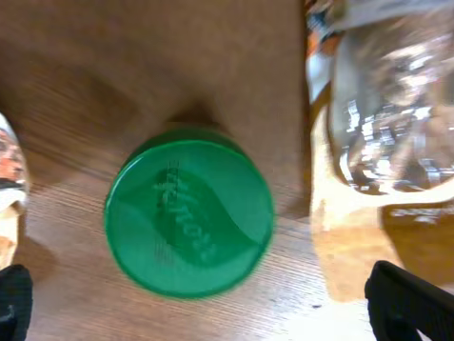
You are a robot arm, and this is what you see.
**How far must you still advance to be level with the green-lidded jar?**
0.03m

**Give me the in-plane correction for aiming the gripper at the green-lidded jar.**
Left 0.01m / up 0.01m

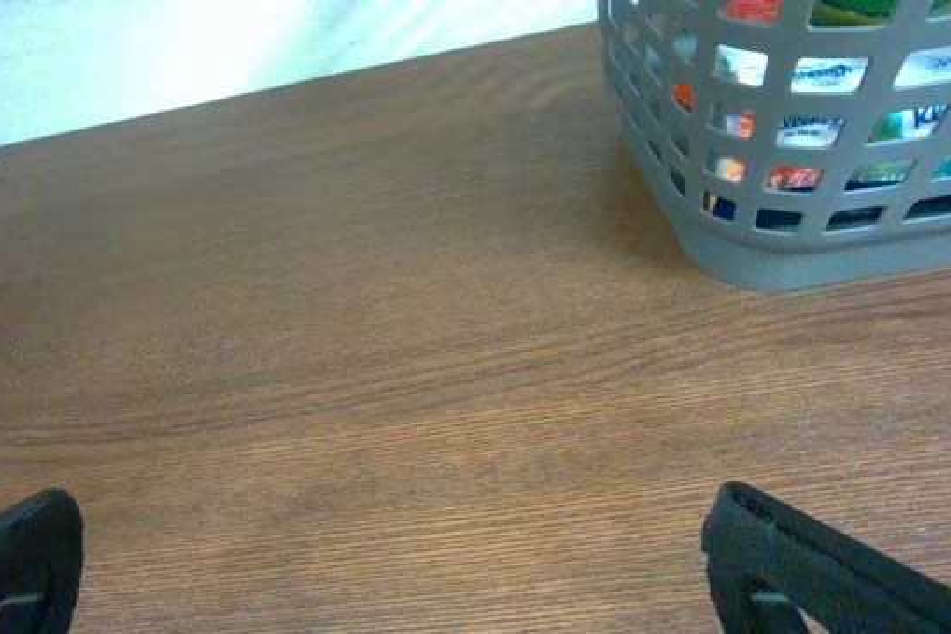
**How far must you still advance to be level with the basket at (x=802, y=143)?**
0.16m

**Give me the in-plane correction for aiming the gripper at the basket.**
Right 0.15m / up 0.04m

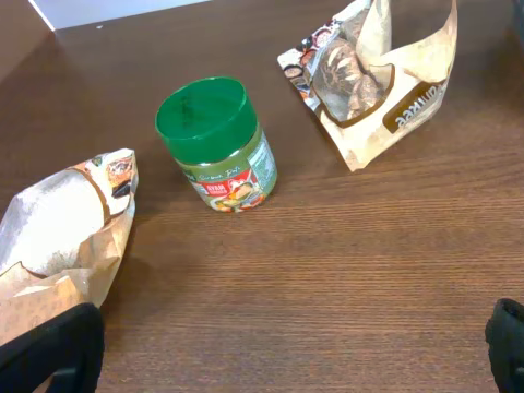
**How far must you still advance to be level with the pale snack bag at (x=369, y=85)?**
0.24m

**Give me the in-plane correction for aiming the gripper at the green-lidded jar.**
Left 0.06m / up 0.01m

